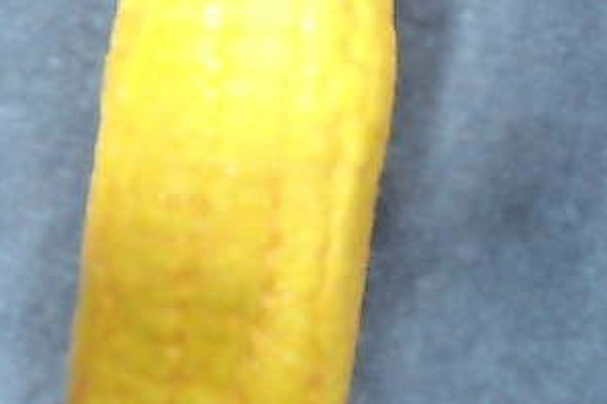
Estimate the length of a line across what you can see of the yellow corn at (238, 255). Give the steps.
Real span ≈ 3.6 cm
Opposite edges: (84, 238), (364, 270)
Span in the image = √((364 − 84)² + (270 − 238)²) = 282 px
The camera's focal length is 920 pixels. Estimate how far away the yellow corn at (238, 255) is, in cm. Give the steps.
Depth = focal length × real span ÷ span in the image = 920 × 3.6 ÷ 282 = 11.7 cm
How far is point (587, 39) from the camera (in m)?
0.137
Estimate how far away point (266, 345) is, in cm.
10.9
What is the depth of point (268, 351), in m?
0.109
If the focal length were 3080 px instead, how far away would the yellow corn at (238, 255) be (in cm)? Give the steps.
Depth = focal length × real span ÷ span in the image = 3080 × 3.6 ÷ 282 = 39.3 cm
